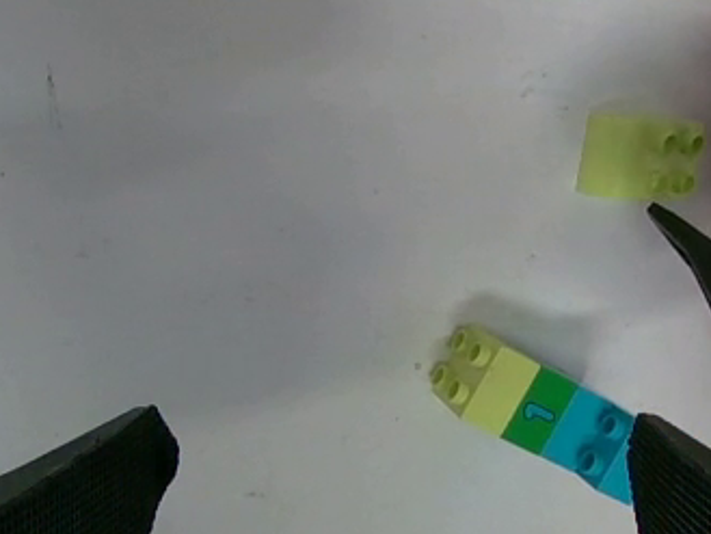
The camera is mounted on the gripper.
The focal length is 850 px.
Question: Once the picture is rotated 180 degrees, which would have the smaller top-origin y pixel value, the green brick seen at [528, 431] or the green lego seen at [638, 156]?
Answer: the green brick

Question: To slide the green brick seen at [528, 431] away from the green lego seen at [638, 156], which way should I push it, left or right, from the camera's view?
Answer: left

Question: Project the centers of the green brick seen at [528, 431] and the green lego seen at [638, 156] onto the image's horizontal axis. Which end of the resulting interval, right or left, comes from the green brick seen at [528, 431]?
Answer: left

Question: After rotating the image 180 degrees, would the green lego seen at [638, 156] be shown higher than the green brick seen at [528, 431]?
Answer: no

